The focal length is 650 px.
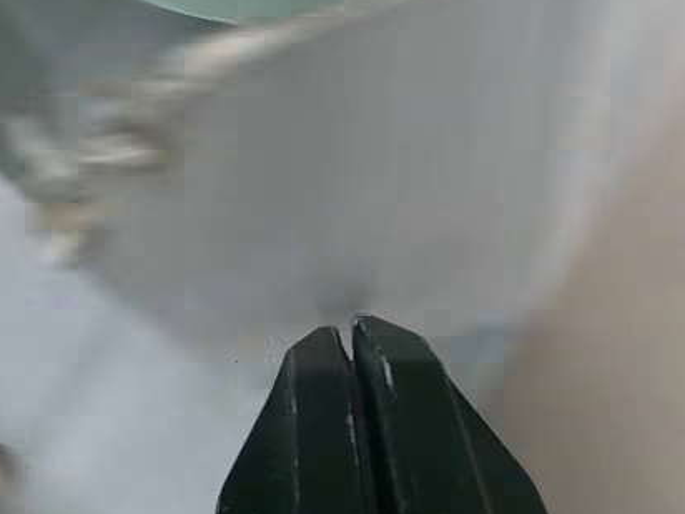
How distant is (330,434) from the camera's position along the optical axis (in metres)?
0.066

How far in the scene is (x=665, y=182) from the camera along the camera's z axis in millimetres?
129

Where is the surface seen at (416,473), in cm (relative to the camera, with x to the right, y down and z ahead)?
(0.7, 2.0, 6.1)

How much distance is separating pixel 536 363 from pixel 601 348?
12mm

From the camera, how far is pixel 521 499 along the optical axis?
0.063 m

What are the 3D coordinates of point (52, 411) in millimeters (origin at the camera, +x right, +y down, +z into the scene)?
(-63, 33, 136)

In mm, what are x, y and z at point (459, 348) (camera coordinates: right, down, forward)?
(20, 16, 115)

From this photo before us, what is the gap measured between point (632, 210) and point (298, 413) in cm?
8.7

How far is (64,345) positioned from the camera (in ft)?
0.465

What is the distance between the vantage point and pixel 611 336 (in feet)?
0.390

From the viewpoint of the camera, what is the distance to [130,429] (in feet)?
0.423

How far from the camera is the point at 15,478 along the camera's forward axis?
0.428 ft

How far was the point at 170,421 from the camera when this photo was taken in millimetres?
127

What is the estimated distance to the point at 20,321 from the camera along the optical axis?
14.8cm
